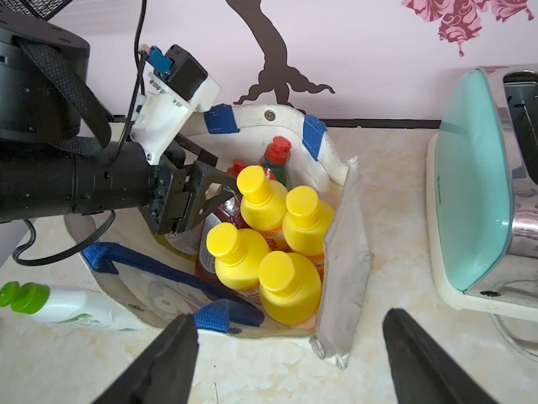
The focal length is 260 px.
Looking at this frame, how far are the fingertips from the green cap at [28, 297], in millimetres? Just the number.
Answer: 371
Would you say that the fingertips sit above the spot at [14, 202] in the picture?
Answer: no
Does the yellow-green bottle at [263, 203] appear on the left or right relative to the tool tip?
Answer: left
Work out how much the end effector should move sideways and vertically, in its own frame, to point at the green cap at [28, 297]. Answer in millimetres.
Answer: 303 left, then 158 down
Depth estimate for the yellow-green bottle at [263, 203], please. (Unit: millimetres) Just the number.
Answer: 253
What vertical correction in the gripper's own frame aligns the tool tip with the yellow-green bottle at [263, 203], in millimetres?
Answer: 44 down
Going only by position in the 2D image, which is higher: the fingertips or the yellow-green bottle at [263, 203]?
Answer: the yellow-green bottle at [263, 203]
